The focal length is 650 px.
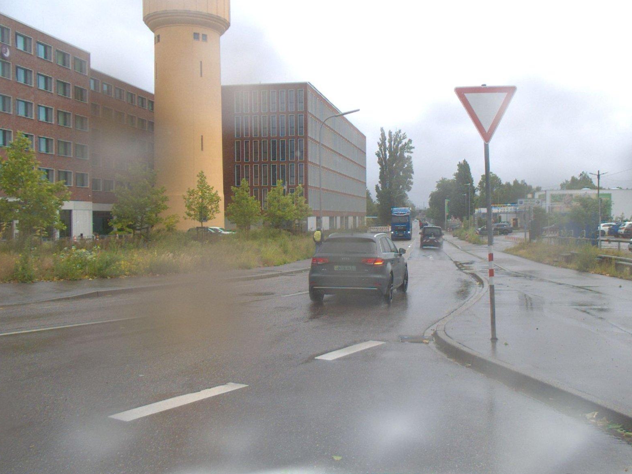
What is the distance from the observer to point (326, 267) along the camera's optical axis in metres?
13.2

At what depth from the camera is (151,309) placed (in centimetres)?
1220

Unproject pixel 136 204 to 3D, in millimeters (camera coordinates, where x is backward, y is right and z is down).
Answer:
(-37215, -10109, -1768)

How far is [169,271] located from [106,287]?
4.75 meters

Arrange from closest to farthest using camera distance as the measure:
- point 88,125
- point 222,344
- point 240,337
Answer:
point 222,344 → point 240,337 → point 88,125

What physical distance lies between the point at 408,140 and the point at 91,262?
13022 millimetres

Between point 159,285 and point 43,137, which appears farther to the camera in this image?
point 43,137

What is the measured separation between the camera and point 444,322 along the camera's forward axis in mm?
9985

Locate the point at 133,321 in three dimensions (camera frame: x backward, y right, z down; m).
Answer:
(-10.85, -2.98, 1.31)

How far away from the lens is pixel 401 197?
874 centimetres

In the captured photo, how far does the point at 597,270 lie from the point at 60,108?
6231 centimetres

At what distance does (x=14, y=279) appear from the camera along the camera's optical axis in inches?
681

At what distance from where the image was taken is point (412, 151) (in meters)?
8.88

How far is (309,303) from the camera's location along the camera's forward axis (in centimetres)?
1309

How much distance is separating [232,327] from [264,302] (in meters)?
3.20

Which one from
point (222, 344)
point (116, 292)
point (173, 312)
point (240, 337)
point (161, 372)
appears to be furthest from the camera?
point (116, 292)

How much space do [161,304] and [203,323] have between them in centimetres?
331

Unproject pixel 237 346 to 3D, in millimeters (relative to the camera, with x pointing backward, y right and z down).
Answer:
(-8323, -991, 1322)

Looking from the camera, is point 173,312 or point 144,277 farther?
point 144,277

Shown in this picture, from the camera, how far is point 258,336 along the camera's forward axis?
917 cm

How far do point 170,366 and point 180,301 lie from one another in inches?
262

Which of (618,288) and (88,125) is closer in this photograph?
(618,288)

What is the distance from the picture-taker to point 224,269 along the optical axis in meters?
23.8
